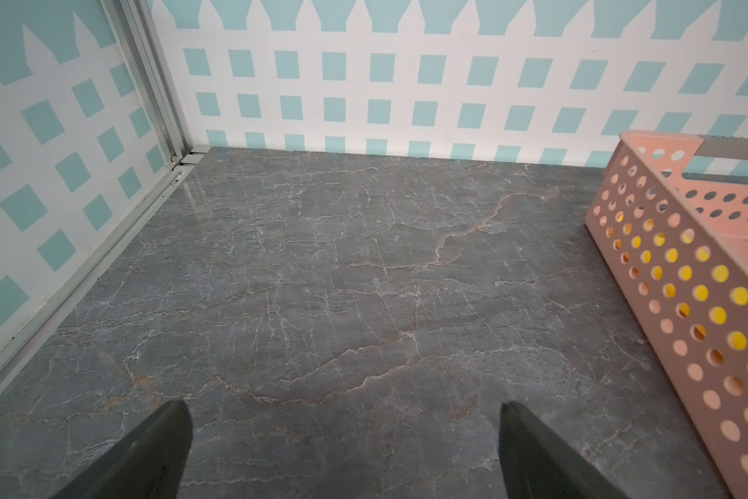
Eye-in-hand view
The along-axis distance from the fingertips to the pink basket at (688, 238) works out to 4.5 inches.
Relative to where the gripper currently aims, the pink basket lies 8.7 inches right and 0.0 inches up.
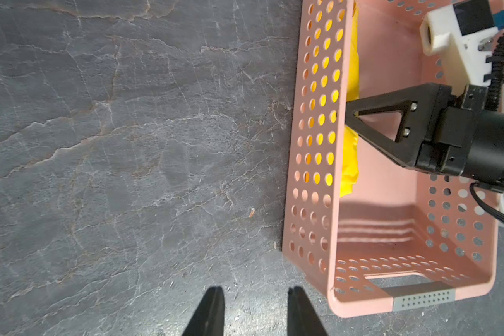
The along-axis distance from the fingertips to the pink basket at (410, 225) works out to 7.7 inches.
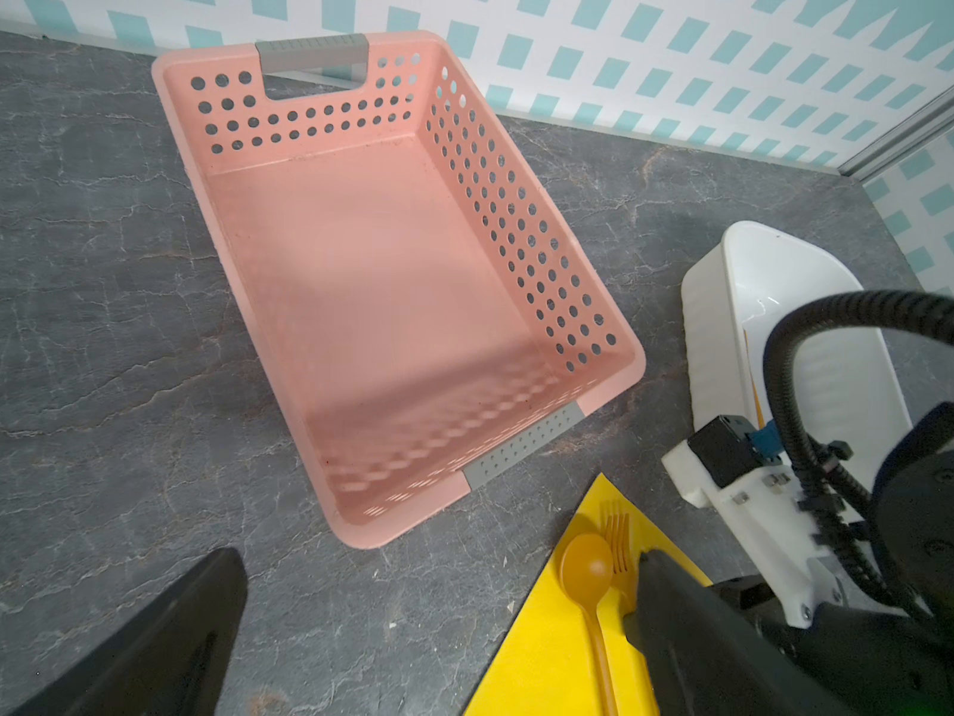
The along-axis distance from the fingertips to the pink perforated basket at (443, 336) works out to 8.7 inches.
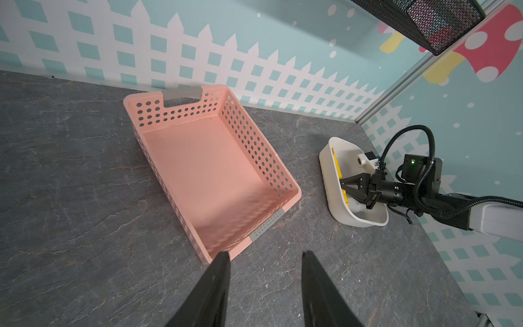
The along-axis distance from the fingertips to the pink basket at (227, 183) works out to 10.6 inches.
